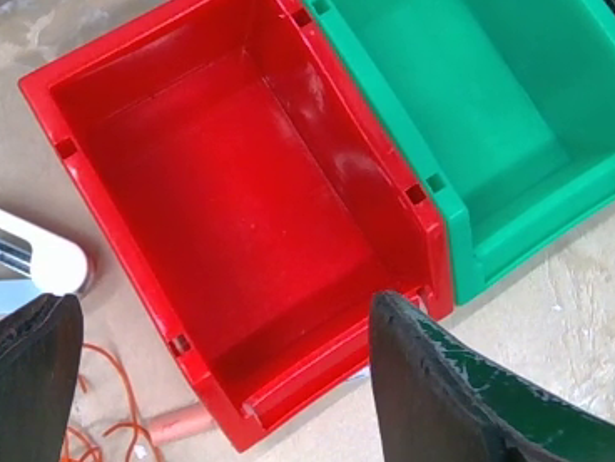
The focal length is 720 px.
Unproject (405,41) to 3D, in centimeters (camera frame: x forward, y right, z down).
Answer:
(38.9, 5.2, -10.3)

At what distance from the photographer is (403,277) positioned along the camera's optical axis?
355 mm

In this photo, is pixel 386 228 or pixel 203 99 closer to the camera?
pixel 386 228

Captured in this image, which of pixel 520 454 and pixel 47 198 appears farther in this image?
pixel 47 198

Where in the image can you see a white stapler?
[17, 265]

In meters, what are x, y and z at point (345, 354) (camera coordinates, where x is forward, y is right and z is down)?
(0.323, 0.016, 0.054)

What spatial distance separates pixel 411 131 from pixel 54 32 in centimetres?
19.4

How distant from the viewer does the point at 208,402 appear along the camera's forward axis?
0.283 m

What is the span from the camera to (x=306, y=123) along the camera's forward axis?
0.359 metres

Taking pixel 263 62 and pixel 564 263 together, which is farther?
pixel 564 263

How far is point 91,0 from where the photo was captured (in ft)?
1.196

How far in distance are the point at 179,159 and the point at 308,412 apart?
0.461ft

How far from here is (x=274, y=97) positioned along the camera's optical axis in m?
0.373

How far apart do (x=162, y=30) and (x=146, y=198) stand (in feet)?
0.308

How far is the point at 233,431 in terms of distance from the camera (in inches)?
11.73

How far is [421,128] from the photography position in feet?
1.258

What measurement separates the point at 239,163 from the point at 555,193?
6.06 inches

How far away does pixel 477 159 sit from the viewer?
0.388 metres
